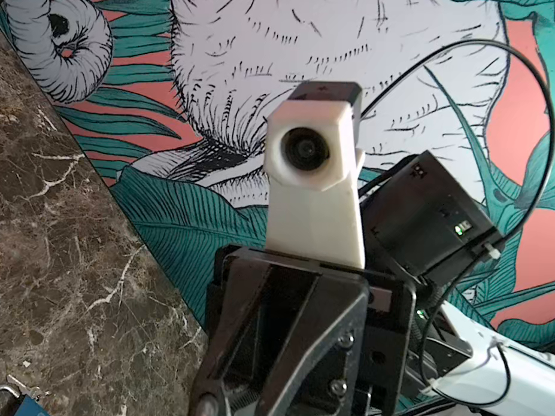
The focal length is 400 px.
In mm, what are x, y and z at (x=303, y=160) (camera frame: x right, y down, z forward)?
(9, -20, 187)

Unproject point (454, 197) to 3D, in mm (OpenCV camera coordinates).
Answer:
(97, -5, 254)

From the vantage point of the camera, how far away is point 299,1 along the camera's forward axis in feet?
2.07

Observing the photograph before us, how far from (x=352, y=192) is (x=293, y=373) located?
0.08 m

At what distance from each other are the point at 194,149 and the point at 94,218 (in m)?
0.21

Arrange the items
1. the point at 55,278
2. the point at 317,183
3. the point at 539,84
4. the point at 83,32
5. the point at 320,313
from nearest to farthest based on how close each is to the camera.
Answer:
the point at 320,313, the point at 317,183, the point at 55,278, the point at 539,84, the point at 83,32

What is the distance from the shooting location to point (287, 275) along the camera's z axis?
197 millimetres

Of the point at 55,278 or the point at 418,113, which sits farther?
the point at 418,113

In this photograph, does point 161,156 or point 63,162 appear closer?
point 63,162

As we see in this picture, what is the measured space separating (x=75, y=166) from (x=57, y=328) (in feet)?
0.89

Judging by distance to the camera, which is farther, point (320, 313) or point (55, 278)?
point (55, 278)

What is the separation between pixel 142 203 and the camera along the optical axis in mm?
729

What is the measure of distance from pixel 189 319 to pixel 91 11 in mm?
520

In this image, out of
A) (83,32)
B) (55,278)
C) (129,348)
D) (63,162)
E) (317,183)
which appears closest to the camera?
(317,183)

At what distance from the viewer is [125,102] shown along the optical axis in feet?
2.25

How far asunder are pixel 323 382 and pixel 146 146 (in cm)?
60.7

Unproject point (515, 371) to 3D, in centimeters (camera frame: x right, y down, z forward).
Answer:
(19.1, 12.8, 37.4)

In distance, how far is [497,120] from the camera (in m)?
0.65

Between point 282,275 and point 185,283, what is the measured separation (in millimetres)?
603

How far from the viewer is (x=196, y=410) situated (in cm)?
10.0

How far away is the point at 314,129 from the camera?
177mm

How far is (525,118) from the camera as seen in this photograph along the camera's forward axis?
64.7 centimetres

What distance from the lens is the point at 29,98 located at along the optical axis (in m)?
0.57
